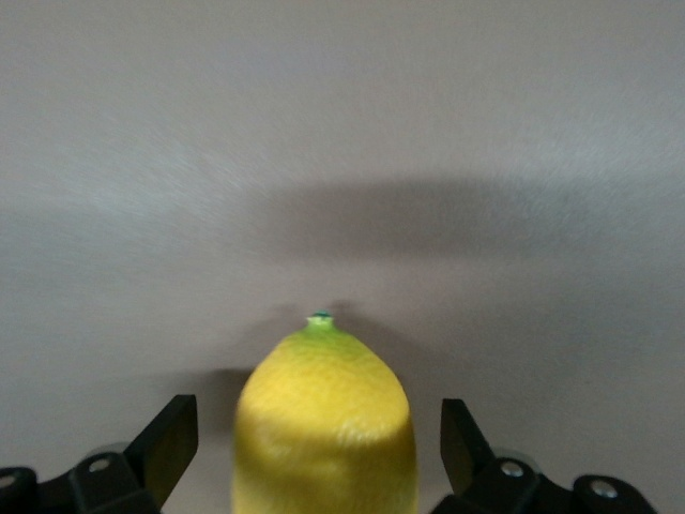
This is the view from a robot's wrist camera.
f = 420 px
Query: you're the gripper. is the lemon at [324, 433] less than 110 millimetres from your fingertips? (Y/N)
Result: Y
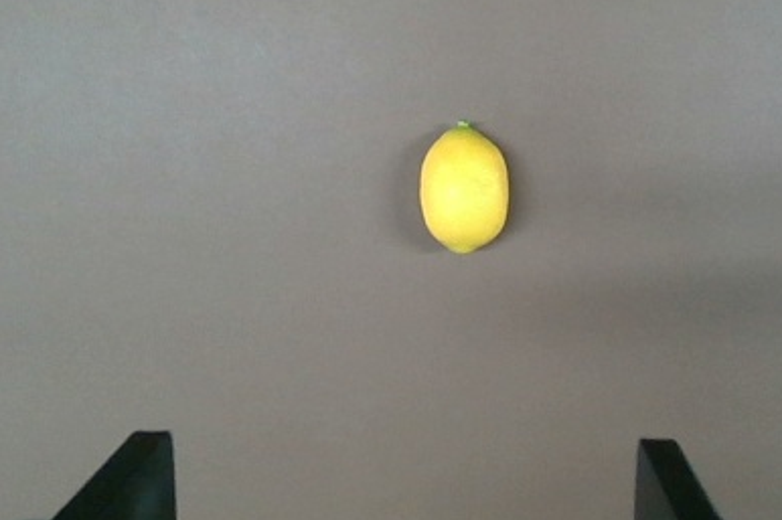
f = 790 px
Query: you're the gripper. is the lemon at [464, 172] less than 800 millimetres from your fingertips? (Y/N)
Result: Y
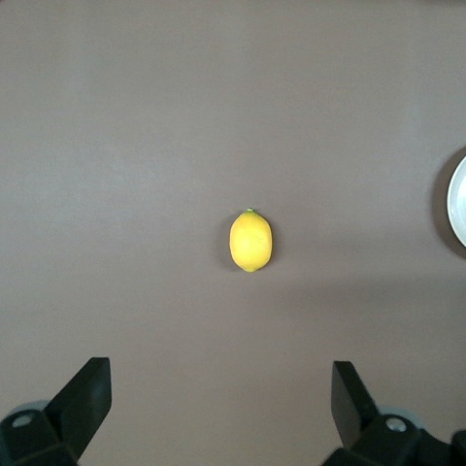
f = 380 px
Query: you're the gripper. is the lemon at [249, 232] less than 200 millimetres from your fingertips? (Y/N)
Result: N
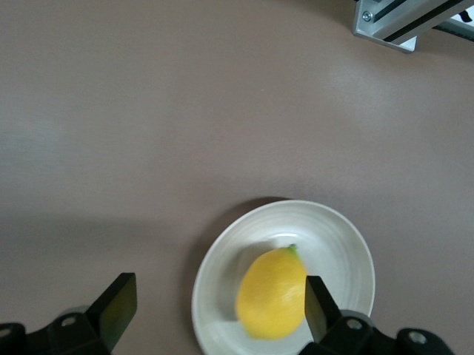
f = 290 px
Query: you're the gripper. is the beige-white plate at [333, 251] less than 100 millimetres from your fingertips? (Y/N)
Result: N
